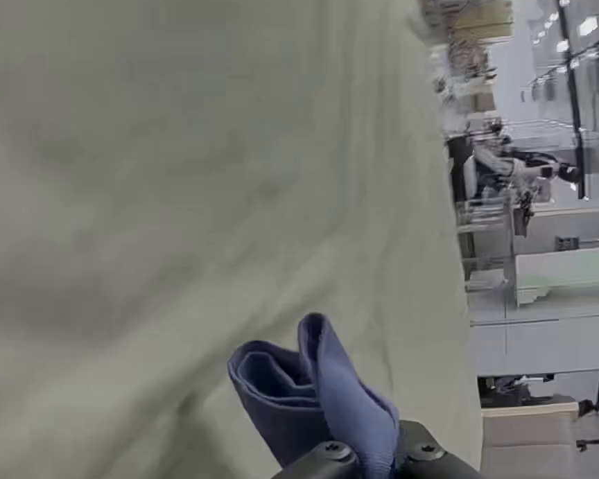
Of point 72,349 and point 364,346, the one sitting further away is point 364,346.
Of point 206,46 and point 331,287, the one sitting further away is point 331,287.
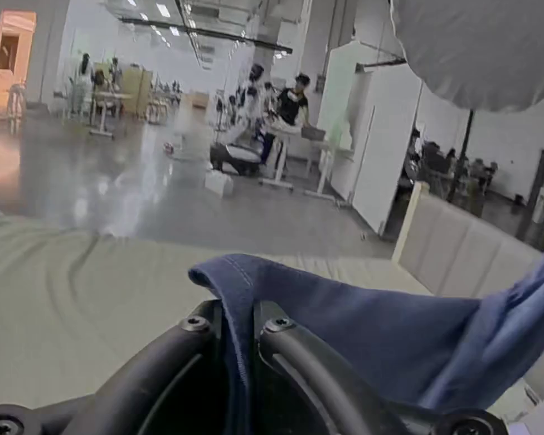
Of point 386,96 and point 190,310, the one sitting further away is point 386,96.
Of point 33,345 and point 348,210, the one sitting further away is point 348,210.
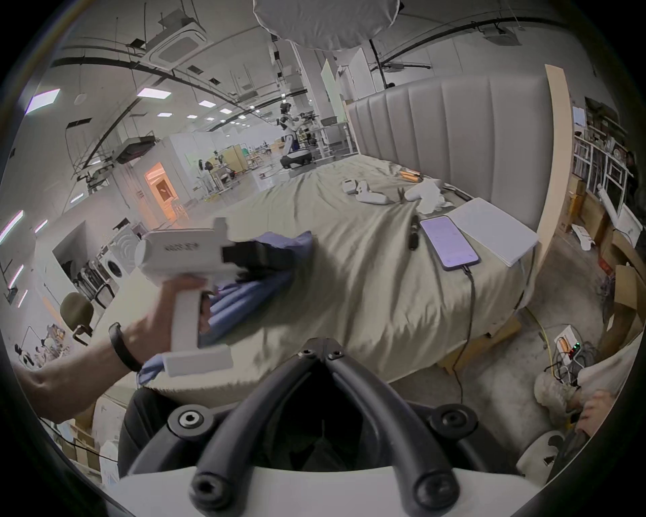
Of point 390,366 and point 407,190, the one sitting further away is point 407,190.
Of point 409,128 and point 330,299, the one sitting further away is point 409,128.
